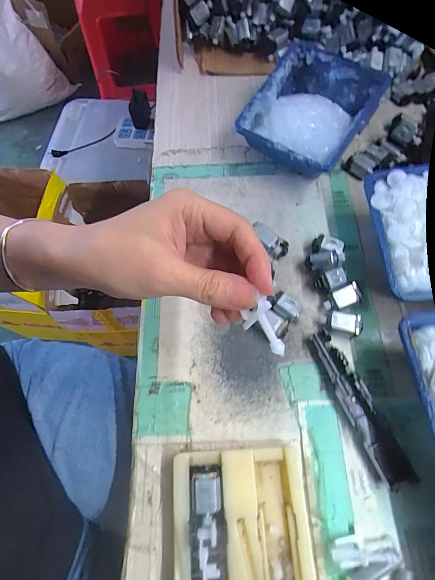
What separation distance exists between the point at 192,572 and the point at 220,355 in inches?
5.67

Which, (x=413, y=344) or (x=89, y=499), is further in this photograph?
(x=89, y=499)

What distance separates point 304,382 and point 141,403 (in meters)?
0.135

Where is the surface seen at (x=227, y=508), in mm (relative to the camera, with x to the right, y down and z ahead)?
(7, 147, 215)

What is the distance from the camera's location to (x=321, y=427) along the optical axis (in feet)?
0.821

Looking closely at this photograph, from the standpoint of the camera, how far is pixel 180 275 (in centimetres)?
16.5

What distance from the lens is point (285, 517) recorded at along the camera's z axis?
0.719ft

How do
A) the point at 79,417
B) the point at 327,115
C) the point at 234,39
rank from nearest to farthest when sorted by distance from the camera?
the point at 79,417 < the point at 327,115 < the point at 234,39

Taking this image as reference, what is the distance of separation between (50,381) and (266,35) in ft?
1.573

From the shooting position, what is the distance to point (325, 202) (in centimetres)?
32.8

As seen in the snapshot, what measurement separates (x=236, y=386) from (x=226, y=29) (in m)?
0.435

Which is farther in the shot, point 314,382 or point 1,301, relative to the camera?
point 1,301

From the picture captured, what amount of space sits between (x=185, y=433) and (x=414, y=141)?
0.360 m

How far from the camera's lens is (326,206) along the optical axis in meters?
0.326

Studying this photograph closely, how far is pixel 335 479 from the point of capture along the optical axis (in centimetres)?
23.6

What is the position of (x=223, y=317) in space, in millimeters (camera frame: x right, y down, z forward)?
(3, 16, 185)

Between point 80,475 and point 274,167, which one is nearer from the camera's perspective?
point 80,475

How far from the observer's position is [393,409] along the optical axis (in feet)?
0.812

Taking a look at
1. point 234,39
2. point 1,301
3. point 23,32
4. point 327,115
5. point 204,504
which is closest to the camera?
point 204,504

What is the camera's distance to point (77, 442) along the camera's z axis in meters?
0.286

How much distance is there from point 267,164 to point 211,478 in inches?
12.11

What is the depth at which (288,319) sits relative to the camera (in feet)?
0.886

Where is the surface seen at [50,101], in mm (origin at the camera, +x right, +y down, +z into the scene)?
(-693, -784, 1323)
